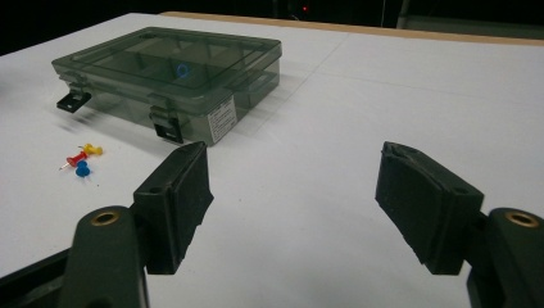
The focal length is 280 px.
depth of pixel (495,143) - 8.4 in
depth of pixel (484,123) - 9.1 in
depth of pixel (353,89) - 11.6 in
depth of pixel (39,73) - 15.3 in
depth of pixel (203,244) - 6.5 in
depth of pixel (416,143) - 8.7 in
